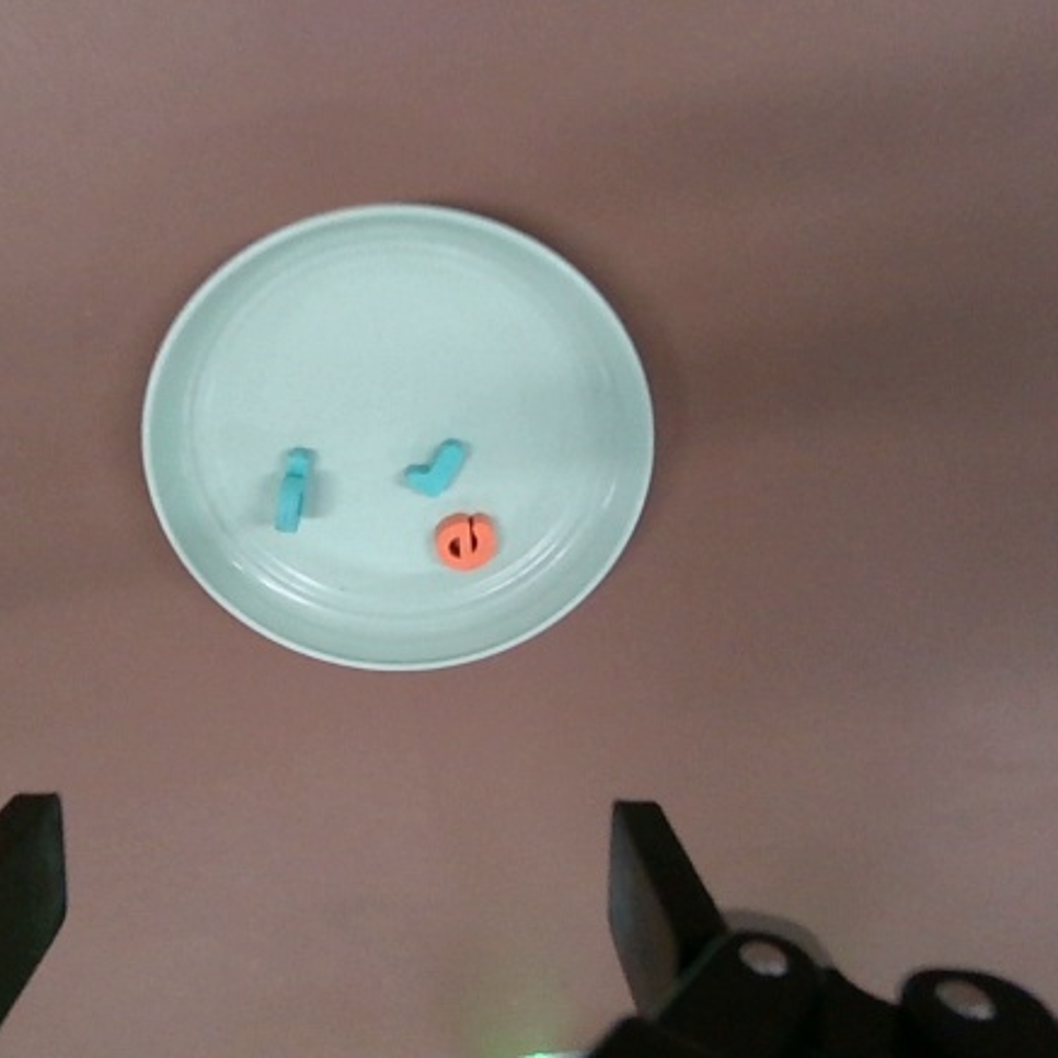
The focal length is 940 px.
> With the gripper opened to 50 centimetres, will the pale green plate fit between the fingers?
yes
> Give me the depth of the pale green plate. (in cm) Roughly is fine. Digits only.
37
